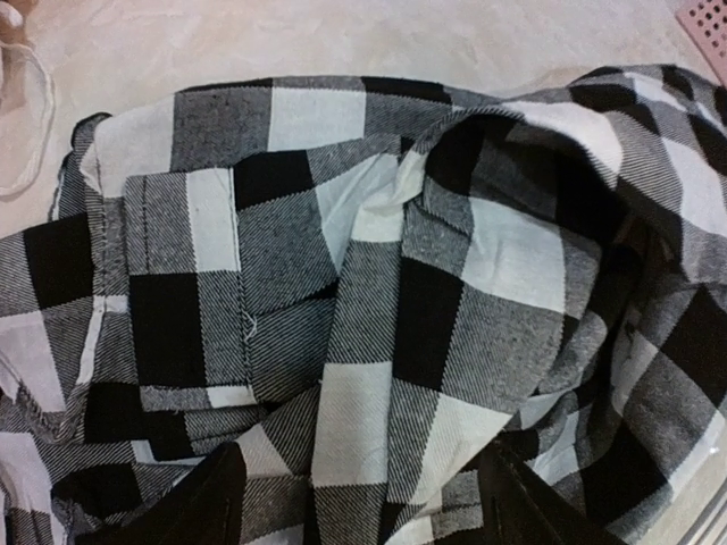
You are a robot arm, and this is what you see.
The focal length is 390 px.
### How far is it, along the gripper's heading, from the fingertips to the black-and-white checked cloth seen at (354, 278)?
4.7 centimetres

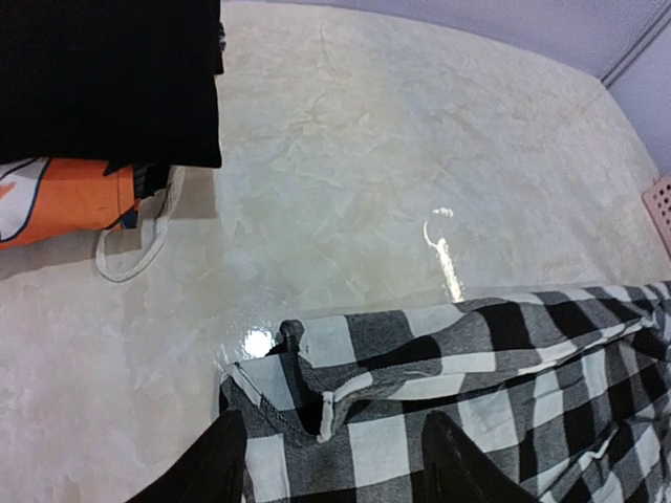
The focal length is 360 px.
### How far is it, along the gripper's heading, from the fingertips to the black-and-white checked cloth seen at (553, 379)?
10.9 centimetres

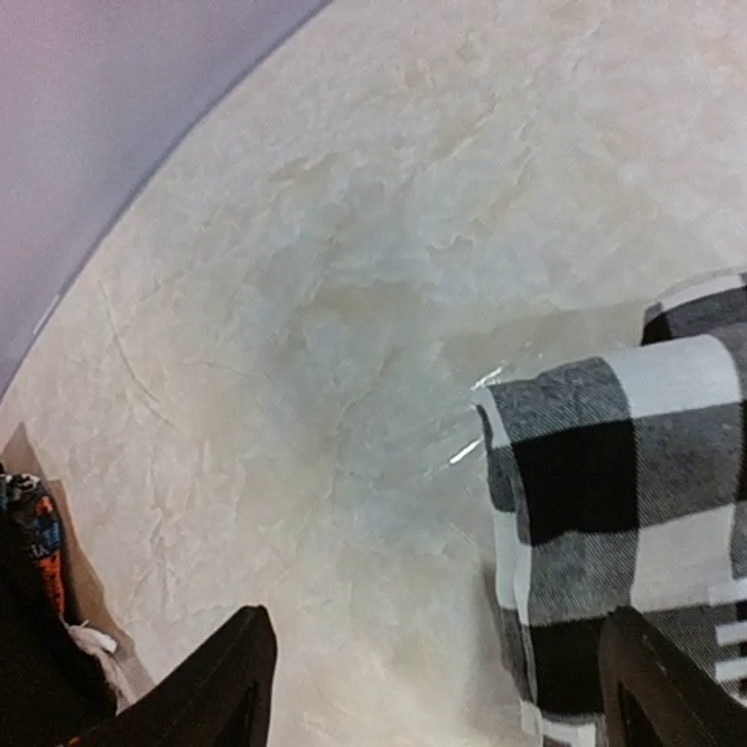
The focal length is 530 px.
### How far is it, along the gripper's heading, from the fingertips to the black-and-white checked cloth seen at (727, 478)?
6.3 centimetres

